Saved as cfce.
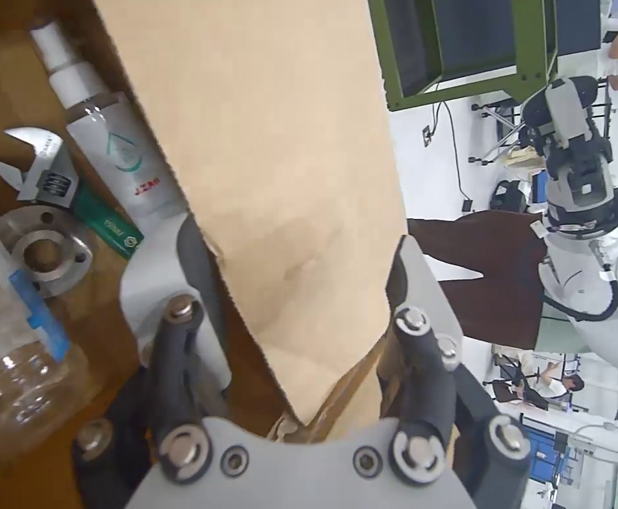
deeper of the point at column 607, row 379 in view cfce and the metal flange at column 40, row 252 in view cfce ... The point at column 607, row 379 in view cfce.
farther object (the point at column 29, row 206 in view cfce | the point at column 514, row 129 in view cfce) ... The point at column 514, row 129 in view cfce.
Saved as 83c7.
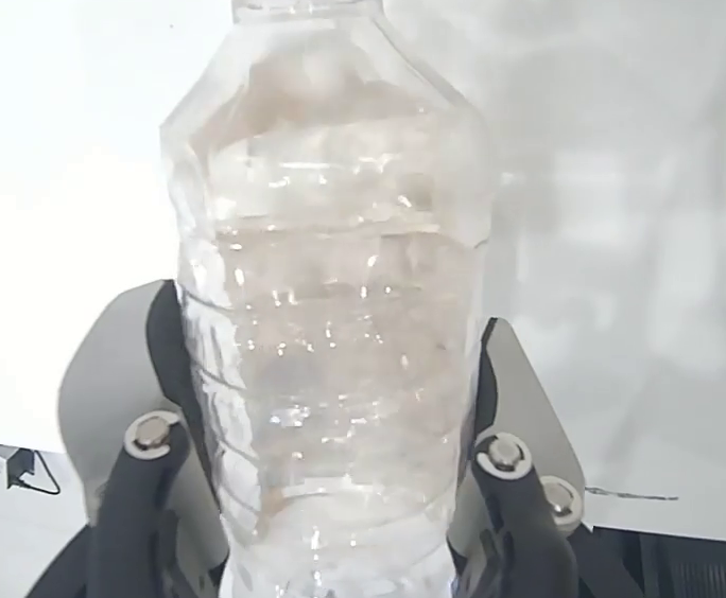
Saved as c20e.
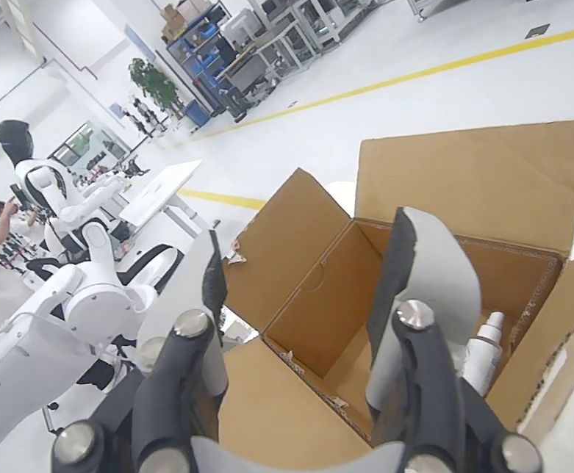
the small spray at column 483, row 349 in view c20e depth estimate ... 409 millimeters.
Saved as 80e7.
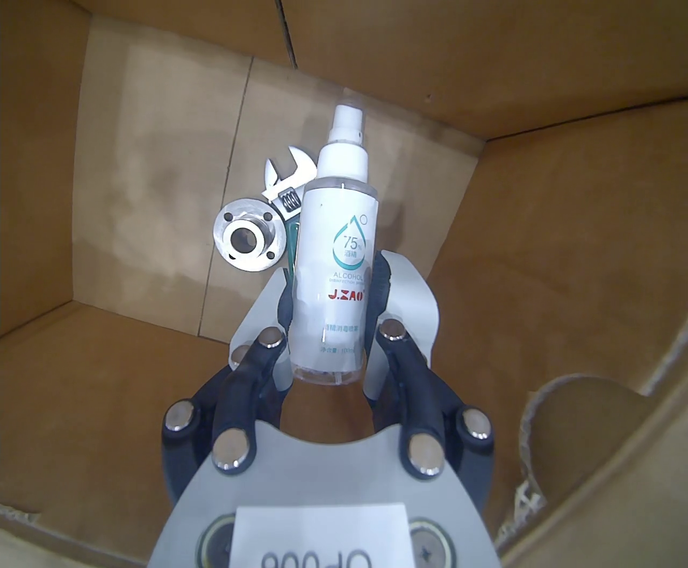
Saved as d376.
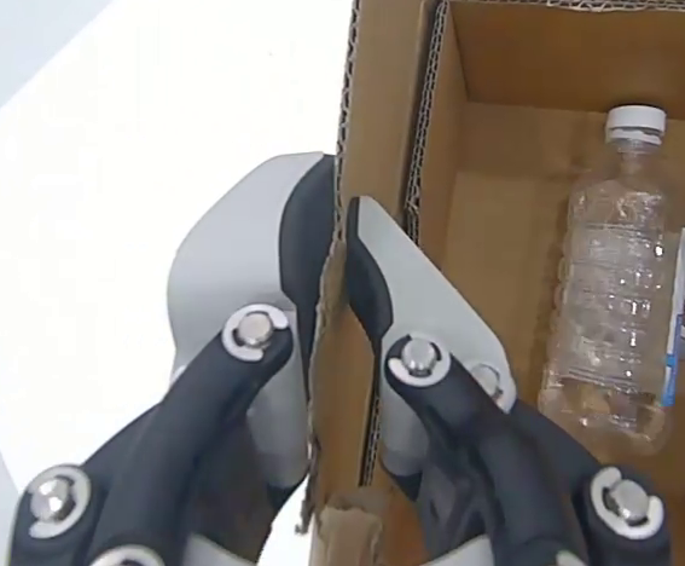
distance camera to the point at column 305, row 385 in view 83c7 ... 89 millimeters.
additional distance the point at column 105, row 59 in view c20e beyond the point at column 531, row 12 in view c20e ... 4708 millimeters.
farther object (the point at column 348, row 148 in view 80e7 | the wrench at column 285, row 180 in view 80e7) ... The wrench at column 285, row 180 in view 80e7.
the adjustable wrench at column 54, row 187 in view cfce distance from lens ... 170 millimeters.
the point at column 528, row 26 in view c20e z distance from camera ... 2113 millimeters.
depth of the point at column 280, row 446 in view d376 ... 98 millimeters.
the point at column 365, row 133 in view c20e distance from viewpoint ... 2575 millimeters.
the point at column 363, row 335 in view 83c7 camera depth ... 88 millimeters.
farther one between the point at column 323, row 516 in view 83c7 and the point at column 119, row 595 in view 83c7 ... The point at column 323, row 516 in view 83c7.
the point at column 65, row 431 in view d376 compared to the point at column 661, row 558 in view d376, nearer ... The point at column 661, row 558 in view d376.
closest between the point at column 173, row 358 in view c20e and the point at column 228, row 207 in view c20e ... The point at column 173, row 358 in view c20e.
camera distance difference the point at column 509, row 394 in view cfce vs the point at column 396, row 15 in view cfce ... 3276 millimeters.
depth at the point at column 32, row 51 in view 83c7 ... 145 millimeters.
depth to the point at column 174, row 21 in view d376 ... 457 millimeters.
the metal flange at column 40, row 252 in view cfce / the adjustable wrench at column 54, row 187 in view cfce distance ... 38 millimeters.
